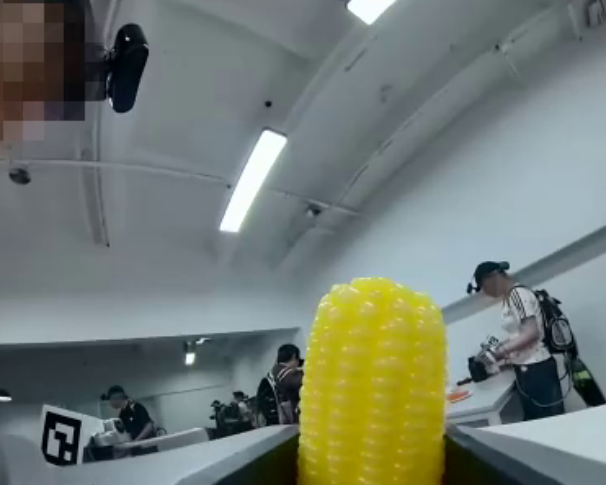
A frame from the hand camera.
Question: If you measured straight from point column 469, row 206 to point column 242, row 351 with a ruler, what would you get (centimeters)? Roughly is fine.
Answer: 616 centimeters

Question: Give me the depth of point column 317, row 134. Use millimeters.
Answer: 2563 millimeters

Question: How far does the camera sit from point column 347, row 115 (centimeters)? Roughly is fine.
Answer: 240 centimeters

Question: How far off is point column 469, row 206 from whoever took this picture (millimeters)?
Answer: 1932 millimeters

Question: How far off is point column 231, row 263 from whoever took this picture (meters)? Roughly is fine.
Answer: 3.83 meters

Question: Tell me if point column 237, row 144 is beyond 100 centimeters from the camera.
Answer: yep

